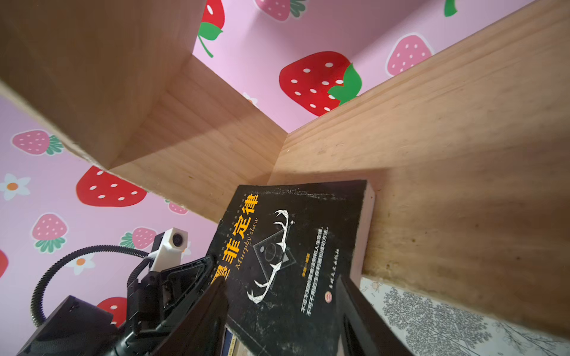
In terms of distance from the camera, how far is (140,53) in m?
0.164

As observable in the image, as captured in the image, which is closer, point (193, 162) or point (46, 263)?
point (193, 162)

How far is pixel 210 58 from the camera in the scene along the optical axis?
19.75 inches

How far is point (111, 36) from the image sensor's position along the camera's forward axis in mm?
121

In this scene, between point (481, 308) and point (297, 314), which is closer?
point (481, 308)

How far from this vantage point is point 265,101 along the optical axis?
557mm

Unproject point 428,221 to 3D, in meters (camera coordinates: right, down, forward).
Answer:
(0.093, 0.028, 0.126)

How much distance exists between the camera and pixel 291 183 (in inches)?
11.36

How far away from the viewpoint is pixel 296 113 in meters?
0.548

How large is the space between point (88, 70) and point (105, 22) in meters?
0.028

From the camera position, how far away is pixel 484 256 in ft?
0.323

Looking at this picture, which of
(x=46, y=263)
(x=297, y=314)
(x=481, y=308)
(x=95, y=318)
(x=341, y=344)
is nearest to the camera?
(x=481, y=308)

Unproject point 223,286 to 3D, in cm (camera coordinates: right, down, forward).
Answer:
(-2.6, 4.6, 8.8)

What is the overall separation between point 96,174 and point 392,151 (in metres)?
0.793

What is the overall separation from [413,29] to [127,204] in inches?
32.46

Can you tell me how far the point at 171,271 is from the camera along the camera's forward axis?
0.894 ft

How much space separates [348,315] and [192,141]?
29.2 cm

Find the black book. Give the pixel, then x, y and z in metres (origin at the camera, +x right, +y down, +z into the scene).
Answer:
(293, 252), at (0.010, 0.064, 0.174)
